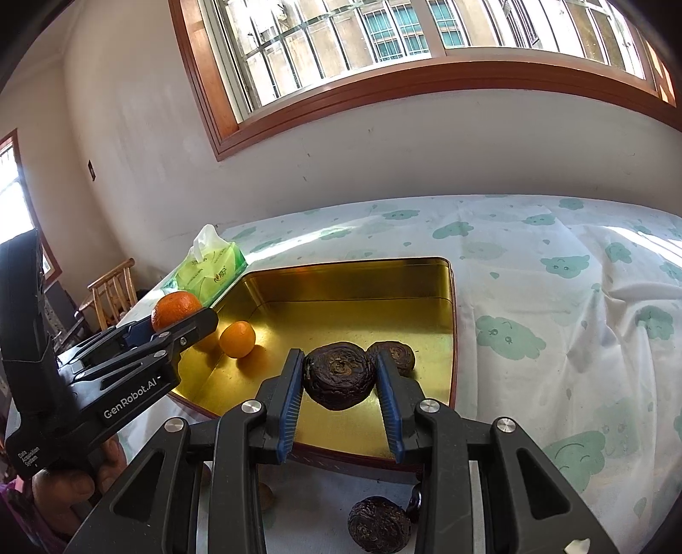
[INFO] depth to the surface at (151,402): 3.6in.
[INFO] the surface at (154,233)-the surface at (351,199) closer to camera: The surface at (351,199).
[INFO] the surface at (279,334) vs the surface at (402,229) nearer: The surface at (279,334).
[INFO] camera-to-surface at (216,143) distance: 28.9in.
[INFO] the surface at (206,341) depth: 9.8in.
